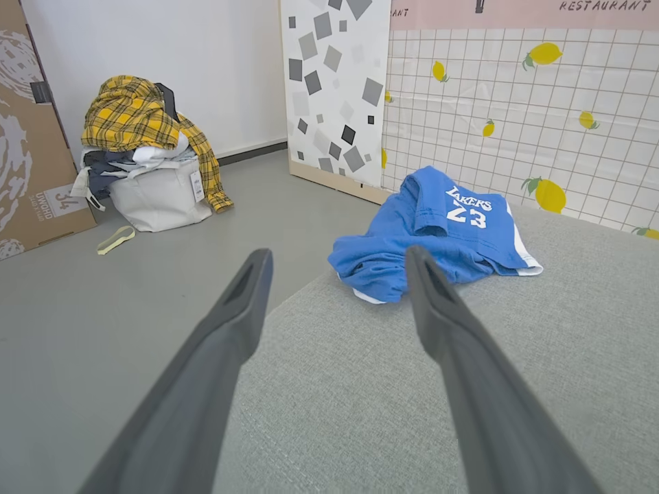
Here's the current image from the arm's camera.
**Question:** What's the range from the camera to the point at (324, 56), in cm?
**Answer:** 120.9 centimeters

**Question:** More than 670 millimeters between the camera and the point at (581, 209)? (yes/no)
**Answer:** Yes

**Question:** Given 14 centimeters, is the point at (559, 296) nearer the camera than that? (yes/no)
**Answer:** No

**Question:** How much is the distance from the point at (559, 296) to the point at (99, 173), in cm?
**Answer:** 122.9 centimeters

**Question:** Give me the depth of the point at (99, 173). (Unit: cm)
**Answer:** 103.6 centimeters

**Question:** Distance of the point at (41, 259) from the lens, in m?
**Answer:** 1.065 meters

